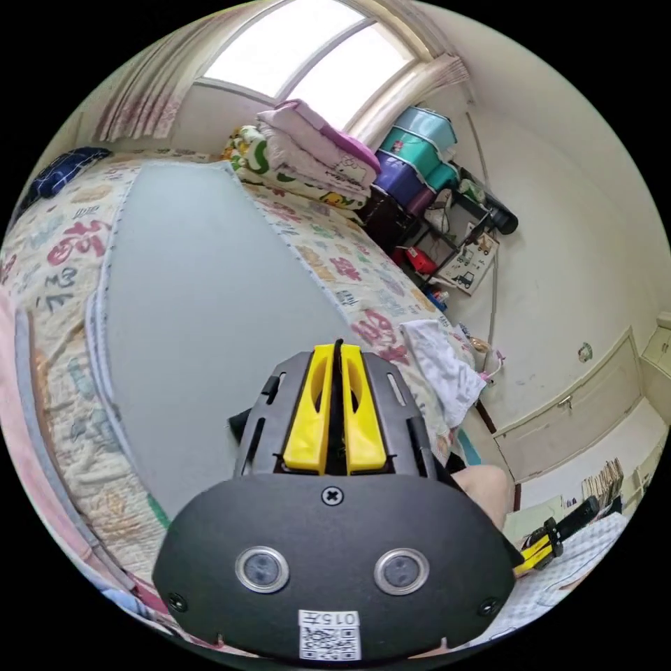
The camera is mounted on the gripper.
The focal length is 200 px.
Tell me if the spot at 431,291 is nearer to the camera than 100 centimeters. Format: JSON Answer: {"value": false}
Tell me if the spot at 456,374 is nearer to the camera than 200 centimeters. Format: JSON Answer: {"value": true}
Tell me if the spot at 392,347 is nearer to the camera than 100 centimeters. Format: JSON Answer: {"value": true}
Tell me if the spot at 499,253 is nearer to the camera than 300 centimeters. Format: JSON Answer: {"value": true}
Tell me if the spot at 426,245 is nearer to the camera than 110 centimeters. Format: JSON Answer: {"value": false}
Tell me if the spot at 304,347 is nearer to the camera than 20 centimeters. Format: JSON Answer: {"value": false}
